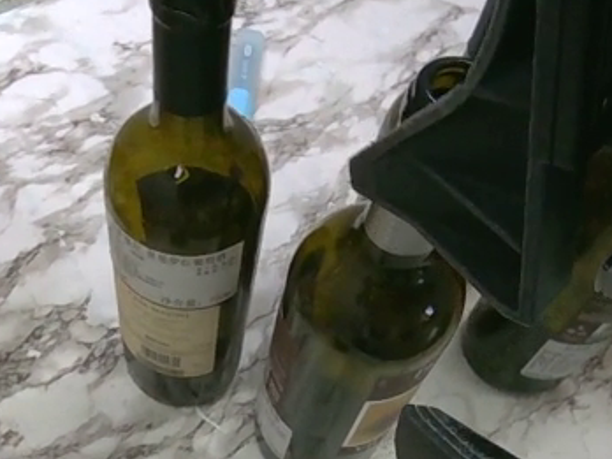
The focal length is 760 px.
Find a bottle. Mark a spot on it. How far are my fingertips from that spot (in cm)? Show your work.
Where the fingertips would meet: pixel (189, 424), depth ≈ 14.9 cm
Bottle: pixel (185, 167), depth ≈ 30.4 cm
Ahead = object depth - fingertip depth = 30.4 - 14.9 = 15.5 cm
Right of the fingertips ≈ -0.9 cm
Down from the fingertips ≈ -8.2 cm
Total distance = √(ahead² + right² + down²) = √(15.5² + (-0.9)² + (-8.2)²) = 17.6 cm
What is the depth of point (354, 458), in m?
0.403
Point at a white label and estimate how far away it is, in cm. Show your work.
Pixel: (180, 282)
Opposite edges: (114, 255), (237, 282)
Apparent size = √((237 - 114)² + (282 - 255)²) = 126 px
Actual size ≈ 5.8 cm
Distance = focal length · actual size / apparent size = 760 · 5.8 / 126 = 35.0 cm
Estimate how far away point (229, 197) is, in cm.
31.6
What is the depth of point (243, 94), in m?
0.590
